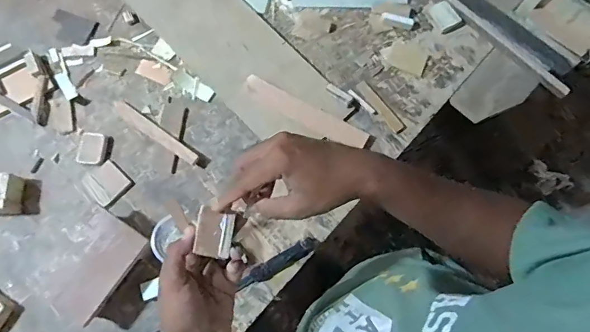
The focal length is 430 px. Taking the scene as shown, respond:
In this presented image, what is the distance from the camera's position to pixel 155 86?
0.772 meters

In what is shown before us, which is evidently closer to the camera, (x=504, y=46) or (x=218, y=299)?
(x=218, y=299)

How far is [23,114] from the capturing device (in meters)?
0.740

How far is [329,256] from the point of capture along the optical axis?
149.6 centimetres

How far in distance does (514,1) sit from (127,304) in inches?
33.02

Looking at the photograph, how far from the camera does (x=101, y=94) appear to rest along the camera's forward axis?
76.9 centimetres

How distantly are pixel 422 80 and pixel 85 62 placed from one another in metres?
0.607

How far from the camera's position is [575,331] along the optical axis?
0.253 m

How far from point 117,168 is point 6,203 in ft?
0.581

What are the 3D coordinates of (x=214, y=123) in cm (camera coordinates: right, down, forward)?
(-13.9, -7.4, 75.3)

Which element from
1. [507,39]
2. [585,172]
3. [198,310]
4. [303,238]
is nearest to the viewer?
[198,310]

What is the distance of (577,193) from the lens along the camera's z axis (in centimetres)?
154.6

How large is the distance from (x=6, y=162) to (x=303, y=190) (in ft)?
1.976

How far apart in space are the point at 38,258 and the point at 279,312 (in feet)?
3.036

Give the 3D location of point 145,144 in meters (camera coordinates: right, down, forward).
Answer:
(-0.256, -0.037, 0.744)

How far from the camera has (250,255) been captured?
2.288ft

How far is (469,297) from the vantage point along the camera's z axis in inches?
12.53

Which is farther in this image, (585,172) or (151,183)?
(585,172)

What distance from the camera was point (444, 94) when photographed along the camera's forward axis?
2.537ft

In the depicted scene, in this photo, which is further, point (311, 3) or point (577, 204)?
point (577, 204)

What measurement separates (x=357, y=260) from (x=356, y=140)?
32.78 inches

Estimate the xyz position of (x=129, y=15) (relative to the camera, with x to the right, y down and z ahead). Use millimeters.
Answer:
(-304, -277, 799)

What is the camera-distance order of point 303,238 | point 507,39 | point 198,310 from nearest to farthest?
point 198,310 → point 303,238 → point 507,39
